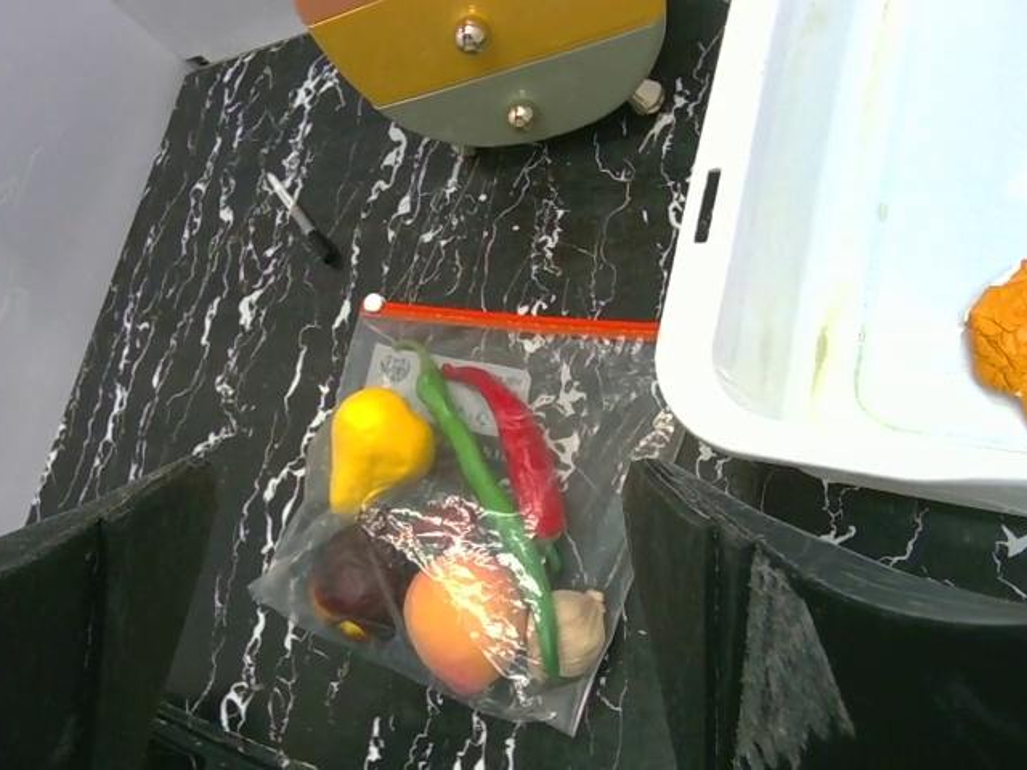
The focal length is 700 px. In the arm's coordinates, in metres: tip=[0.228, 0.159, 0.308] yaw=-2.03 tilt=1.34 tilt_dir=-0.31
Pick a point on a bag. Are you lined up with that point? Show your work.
Bag: pixel (448, 554)
Where the gripper would land if lowered straight down: (713, 605)
Offset right in the image ≈ -0.141 m
Offset up in the image ≈ 0.036 m
Image right, in the arm's axes = (cos(yaw), sin(yaw)) = (cos(-2.03), sin(-2.03)) = (-0.443, -0.896)
Image up, in the arm's axes = (-sin(yaw), cos(yaw)) = (0.896, -0.443)
Move = offset right × image right + offset up × image up = -0.141 × (-0.443, -0.896) + 0.036 × (0.896, -0.443) = (0.095, 0.110) m
Target = tip + move = (0.228, 0.159) + (0.095, 0.110) = (0.323, 0.269) m
Length of the move = √(0.095² + 0.110²) = 0.145 m
Lined up (within 0.02 m)? 0.145 ≥ 0.02, so no
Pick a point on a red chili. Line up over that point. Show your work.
Red chili: pixel (533, 477)
Where the gripper would land if lowered straight down: (713, 605)
Offset right in the image ≈ -0.092 m
Offset up in the image ≈ 0.083 m
Image right, in the arm's axes = (cos(yaw), sin(yaw)) = (cos(-2.03), sin(-2.03)) = (-0.443, -0.896)
Image up, in the arm's axes = (-sin(yaw), cos(yaw)) = (0.896, -0.443)
Move = offset right × image right + offset up × image up = -0.092 × (-0.443, -0.896) + 0.083 × (0.896, -0.443) = (0.115, 0.046) m
Target = tip + move = (0.228, 0.159) + (0.115, 0.046) = (0.343, 0.205) m
Length of the move = √(0.115² + 0.046²) = 0.124 m
Already lined up (within 0.02 m)? 0.124 ≥ 0.02, so no
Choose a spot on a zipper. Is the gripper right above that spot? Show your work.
Zipper: pixel (377, 308)
Where the gripper would land if lowered straight down: (713, 605)
Offset right in the image ≈ -0.210 m
Offset up in the image ≈ 0.237 m
Image right, in the arm's axes = (cos(yaw), sin(yaw)) = (cos(-2.03), sin(-2.03)) = (-0.443, -0.896)
Image up, in the arm's axes = (-sin(yaw), cos(yaw)) = (0.896, -0.443)
Move = offset right × image right + offset up × image up = -0.210 × (-0.443, -0.896) + 0.237 × (0.896, -0.443) = (0.305, 0.083) m
Target = tip + move = (0.228, 0.159) + (0.305, 0.083) = (0.533, 0.242) m
Length of the move = √(0.305² + 0.083²) = 0.316 m
Lined up (within 0.02 m)? 0.316 ≥ 0.02, so no
